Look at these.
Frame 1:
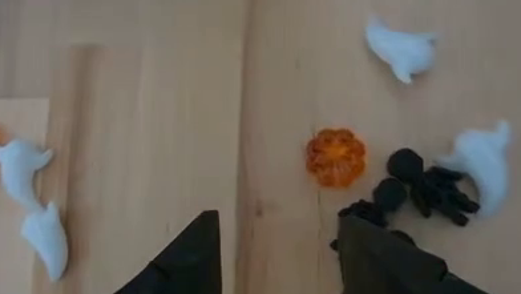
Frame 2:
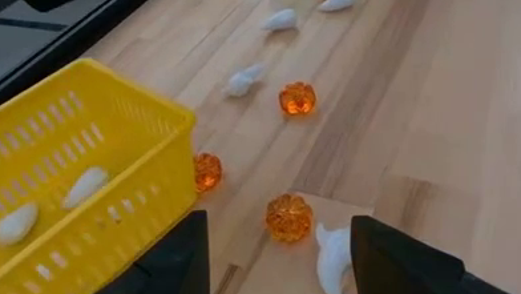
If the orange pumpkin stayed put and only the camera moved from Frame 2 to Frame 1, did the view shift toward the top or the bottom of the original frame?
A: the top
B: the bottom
B: the bottom
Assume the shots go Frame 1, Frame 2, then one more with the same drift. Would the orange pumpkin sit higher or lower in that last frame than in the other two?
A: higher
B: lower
B: lower
